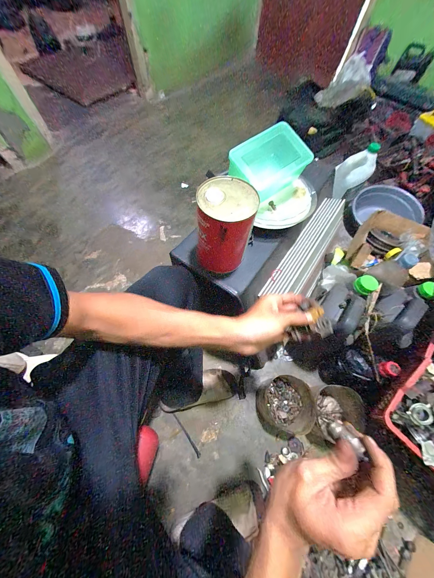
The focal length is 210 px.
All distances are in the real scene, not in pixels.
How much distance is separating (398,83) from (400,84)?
1.7 cm

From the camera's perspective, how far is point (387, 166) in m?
1.147

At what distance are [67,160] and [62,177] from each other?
0.104 m

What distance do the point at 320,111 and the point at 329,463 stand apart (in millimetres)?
1461

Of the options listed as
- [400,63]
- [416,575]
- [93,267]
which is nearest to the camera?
[416,575]

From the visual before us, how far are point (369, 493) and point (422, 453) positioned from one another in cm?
36.9

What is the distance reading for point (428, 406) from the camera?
1.333ft

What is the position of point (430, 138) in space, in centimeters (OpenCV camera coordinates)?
(112.4, -79.0, 109.6)

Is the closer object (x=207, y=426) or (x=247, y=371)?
(x=207, y=426)

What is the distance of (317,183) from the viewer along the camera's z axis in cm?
142.1

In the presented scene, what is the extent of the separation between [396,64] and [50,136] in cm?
209.1

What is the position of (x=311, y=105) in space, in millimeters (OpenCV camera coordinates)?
(473, -915, 1041)

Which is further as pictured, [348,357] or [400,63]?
[400,63]

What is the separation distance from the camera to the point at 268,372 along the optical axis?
72.0 centimetres

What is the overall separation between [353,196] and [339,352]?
777 mm

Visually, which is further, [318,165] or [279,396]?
[318,165]

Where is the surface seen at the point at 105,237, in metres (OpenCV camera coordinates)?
(-0.506, -0.237, 0.950)

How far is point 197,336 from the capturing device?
0.305m

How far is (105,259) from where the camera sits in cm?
94.5

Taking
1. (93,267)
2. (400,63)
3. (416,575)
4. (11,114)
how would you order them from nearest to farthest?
(416,575), (93,267), (11,114), (400,63)

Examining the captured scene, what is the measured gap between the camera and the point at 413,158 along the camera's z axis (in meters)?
1.111

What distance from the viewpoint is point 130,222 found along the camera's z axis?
1.010 m

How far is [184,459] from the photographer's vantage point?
60.3cm
